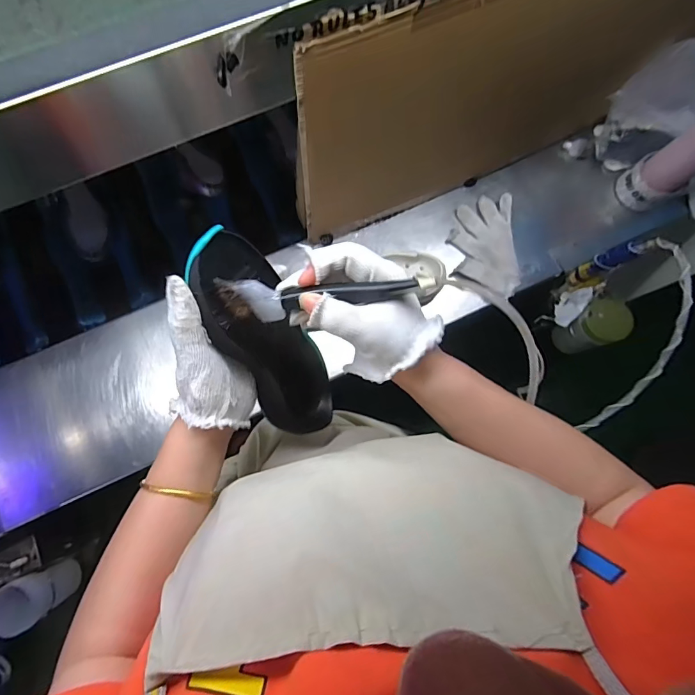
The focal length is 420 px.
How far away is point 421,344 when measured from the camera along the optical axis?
0.307 meters

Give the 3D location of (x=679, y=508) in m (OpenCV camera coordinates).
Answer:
(0.202, 0.097, 0.287)

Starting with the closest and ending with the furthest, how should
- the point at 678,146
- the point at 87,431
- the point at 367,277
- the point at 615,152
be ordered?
1. the point at 367,277
2. the point at 87,431
3. the point at 678,146
4. the point at 615,152

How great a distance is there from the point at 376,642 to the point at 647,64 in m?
0.885

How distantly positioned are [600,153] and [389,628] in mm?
907

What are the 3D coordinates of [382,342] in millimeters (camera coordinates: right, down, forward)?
(22, -5, 300)

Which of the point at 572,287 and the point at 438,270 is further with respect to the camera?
the point at 572,287

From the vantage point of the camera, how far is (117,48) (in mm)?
279

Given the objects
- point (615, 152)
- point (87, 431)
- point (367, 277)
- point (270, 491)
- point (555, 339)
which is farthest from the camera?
point (555, 339)

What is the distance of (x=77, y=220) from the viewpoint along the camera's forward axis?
26.79 inches

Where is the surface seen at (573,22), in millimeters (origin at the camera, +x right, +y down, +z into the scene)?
(284, -417, 539)

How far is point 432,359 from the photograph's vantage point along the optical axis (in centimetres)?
32.5

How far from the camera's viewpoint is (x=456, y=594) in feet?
0.685

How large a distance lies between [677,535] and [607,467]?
9.4cm

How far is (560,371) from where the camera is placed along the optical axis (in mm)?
990

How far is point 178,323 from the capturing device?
29.8cm

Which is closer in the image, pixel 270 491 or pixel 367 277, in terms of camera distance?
pixel 270 491

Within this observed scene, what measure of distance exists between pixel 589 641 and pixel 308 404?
272 millimetres

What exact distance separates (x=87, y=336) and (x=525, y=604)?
69.1cm

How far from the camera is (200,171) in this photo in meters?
0.676

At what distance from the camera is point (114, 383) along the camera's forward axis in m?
0.641

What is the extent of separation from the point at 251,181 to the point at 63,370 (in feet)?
1.504
